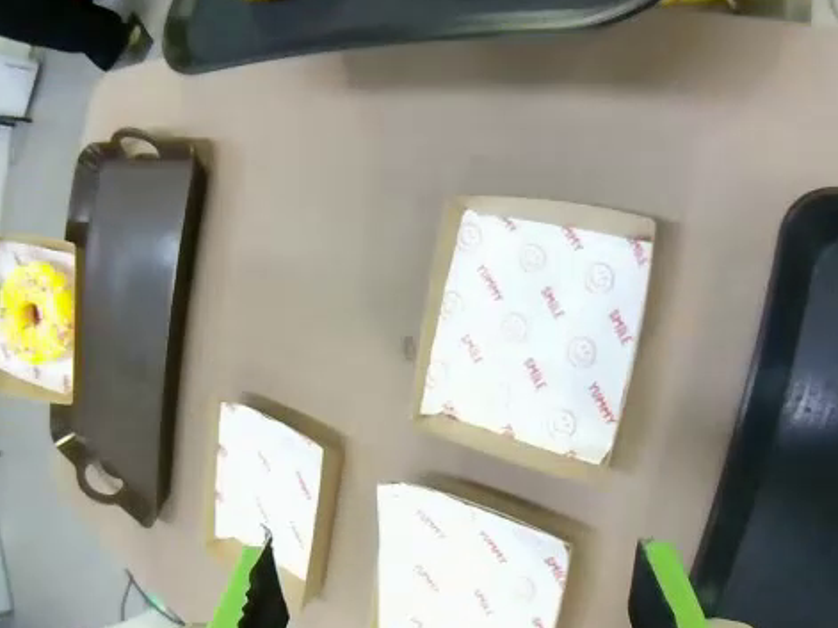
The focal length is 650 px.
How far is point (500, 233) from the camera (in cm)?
39.5
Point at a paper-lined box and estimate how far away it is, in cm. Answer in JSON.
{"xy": [538, 283], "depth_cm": 38.4}
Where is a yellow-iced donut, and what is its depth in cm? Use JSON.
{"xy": [36, 301], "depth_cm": 48.5}
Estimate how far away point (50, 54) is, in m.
2.731
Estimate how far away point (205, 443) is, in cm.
57.4
